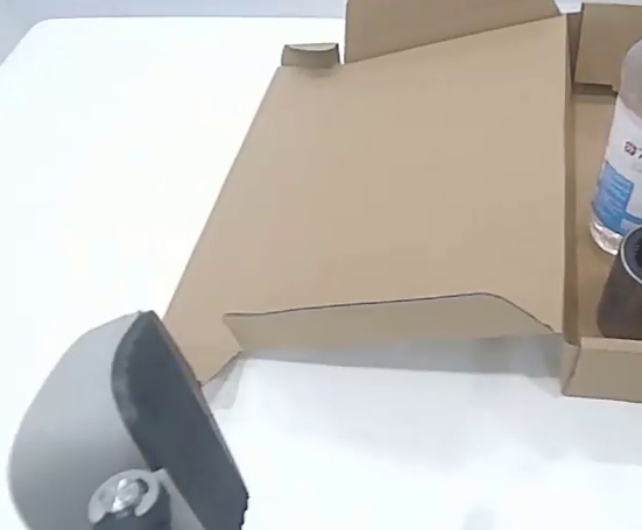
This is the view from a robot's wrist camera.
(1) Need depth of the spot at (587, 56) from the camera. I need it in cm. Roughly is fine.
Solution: 45 centimeters
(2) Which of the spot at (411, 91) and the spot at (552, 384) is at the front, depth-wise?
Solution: The spot at (552, 384)
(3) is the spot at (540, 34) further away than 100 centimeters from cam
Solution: No
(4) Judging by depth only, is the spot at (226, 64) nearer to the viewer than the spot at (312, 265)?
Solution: No
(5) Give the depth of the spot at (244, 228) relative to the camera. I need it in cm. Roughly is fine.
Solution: 44 centimeters
